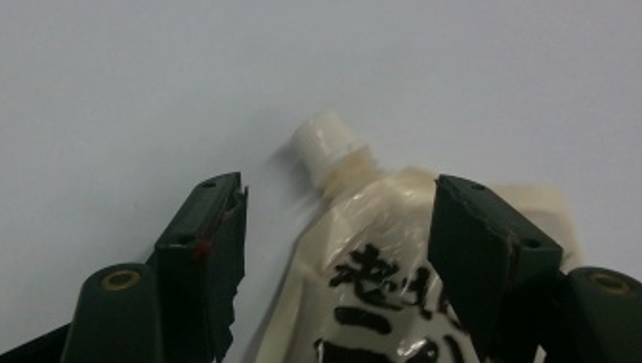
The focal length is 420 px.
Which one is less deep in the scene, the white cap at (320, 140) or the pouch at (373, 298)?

the pouch

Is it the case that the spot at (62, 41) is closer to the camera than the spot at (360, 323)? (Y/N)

N

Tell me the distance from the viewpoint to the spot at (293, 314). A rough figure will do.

roughly 11 centimetres

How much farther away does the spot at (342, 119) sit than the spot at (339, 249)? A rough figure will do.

roughly 4 centimetres

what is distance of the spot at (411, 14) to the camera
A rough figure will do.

roughly 18 centimetres

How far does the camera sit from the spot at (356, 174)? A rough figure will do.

roughly 13 centimetres

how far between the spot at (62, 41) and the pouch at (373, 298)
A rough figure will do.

roughly 15 centimetres

